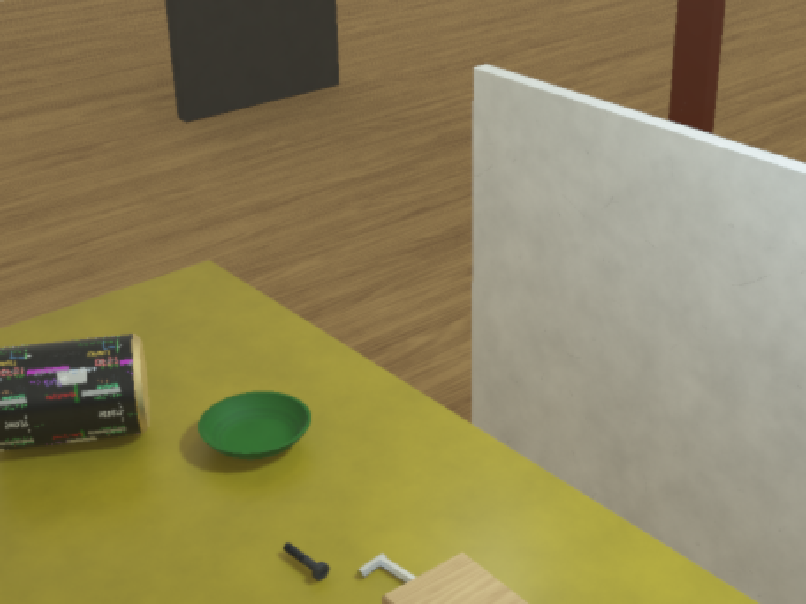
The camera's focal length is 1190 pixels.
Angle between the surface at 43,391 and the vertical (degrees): 34
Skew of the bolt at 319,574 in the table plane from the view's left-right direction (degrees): 47
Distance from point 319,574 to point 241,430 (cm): 18
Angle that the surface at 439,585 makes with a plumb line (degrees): 90
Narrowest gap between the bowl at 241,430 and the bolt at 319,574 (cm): 9
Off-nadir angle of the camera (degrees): 62
